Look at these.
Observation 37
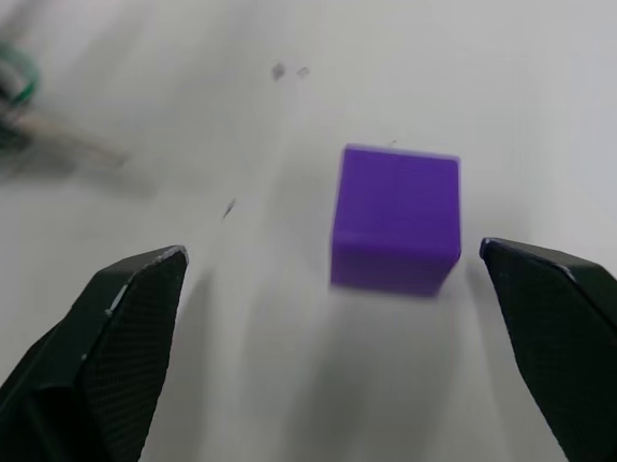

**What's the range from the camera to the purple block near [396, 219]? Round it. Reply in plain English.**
Roughly 9 centimeters.

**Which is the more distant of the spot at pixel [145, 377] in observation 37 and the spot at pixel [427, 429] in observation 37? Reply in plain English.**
The spot at pixel [427, 429] in observation 37, I'd say.

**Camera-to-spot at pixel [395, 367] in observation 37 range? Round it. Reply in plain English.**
That's 10 centimeters.

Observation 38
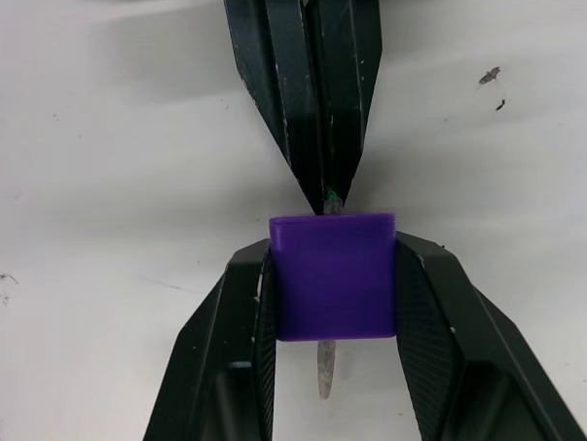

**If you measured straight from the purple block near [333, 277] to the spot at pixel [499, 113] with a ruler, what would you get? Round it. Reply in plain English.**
8 centimeters

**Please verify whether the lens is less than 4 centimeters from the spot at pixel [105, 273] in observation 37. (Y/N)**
N

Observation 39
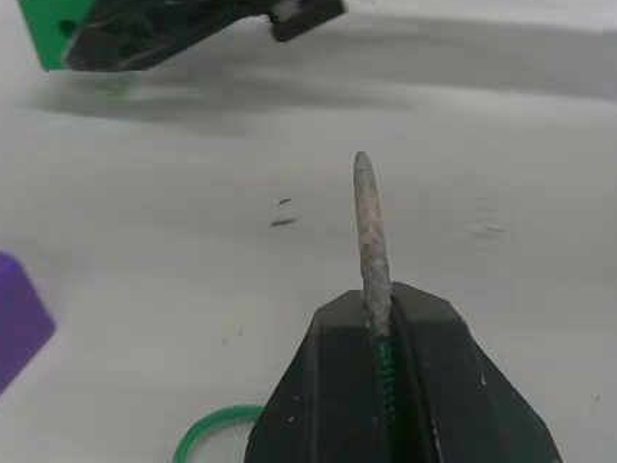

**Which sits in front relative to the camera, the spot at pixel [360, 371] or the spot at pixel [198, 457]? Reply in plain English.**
The spot at pixel [360, 371] is closest.

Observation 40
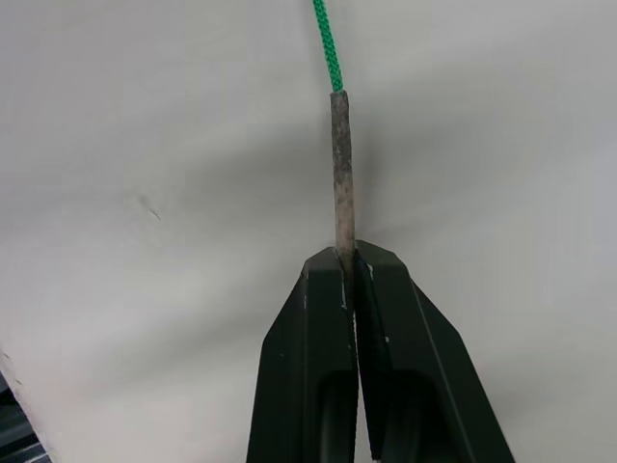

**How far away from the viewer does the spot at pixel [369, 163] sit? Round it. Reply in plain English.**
I'd say 10 centimeters.

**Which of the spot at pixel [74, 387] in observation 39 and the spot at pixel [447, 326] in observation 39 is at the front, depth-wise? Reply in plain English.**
the spot at pixel [447, 326] in observation 39

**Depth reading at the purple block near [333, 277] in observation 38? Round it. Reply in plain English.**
Around 8 centimeters.

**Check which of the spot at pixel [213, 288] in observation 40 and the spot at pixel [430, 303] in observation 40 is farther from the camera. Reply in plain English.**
The spot at pixel [213, 288] in observation 40 sits farther back.

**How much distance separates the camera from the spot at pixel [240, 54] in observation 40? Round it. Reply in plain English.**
It's 9 centimeters away.

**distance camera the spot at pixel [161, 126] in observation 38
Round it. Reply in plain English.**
The depth is 11 centimeters.

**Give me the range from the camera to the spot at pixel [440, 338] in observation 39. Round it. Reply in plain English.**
Somewhere near 7 centimeters.

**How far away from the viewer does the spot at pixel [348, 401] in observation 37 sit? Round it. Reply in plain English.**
Roughly 10 centimeters.

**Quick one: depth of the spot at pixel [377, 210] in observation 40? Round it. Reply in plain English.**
10 centimeters or so.

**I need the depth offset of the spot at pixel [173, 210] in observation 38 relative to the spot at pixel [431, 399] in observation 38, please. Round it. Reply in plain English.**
Something like 5 centimeters.

